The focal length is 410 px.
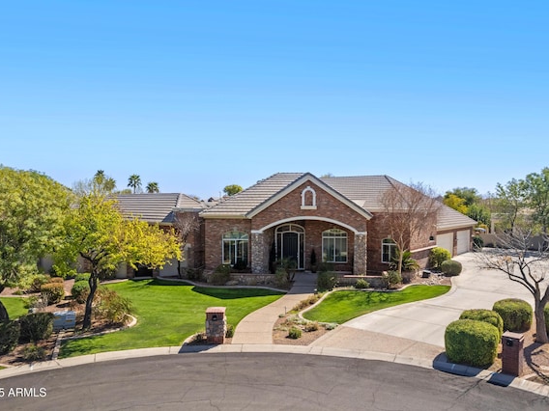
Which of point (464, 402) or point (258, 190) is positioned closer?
point (464, 402)

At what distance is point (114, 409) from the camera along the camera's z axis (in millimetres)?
10386

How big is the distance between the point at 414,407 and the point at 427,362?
9.93 ft

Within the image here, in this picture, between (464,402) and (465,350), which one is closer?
(464,402)

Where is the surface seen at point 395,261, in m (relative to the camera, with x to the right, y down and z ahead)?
(7.99, 3.73, 26.67)

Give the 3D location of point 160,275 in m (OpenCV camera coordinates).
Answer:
(-8.19, 5.07, 29.78)

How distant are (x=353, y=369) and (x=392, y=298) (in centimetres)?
973

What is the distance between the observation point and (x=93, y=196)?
1677cm

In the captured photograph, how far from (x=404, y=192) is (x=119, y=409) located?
935 inches

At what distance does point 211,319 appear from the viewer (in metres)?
14.9

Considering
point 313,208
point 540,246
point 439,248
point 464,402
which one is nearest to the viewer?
point 464,402

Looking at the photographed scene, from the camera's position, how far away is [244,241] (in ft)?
93.3

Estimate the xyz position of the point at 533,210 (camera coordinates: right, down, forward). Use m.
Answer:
(27.54, 0.58, 42.70)

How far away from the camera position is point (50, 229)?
1552cm

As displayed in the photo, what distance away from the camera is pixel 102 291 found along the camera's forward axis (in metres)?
19.9

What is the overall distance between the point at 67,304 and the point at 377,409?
58.3 ft

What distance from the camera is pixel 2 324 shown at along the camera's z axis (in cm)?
1498

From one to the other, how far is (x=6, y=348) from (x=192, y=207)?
16298 millimetres

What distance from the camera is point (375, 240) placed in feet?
93.2

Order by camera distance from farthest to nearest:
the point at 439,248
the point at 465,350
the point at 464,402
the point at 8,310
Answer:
the point at 439,248, the point at 8,310, the point at 465,350, the point at 464,402

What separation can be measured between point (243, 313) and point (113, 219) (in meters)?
7.23

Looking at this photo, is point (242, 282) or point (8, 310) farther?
point (242, 282)

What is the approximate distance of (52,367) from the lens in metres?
13.2
